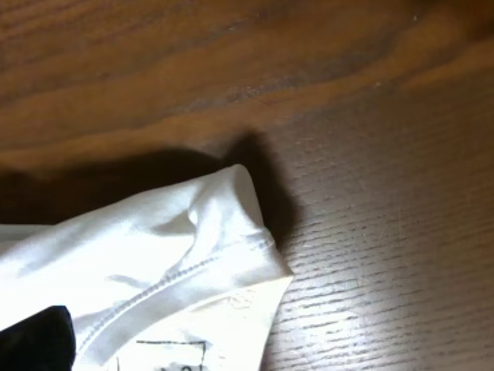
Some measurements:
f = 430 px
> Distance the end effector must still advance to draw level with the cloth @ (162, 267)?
about 7.9 centimeters
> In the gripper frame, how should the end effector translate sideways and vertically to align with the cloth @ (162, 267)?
5.3 centimeters left, 3.5 centimeters down
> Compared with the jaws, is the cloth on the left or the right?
left
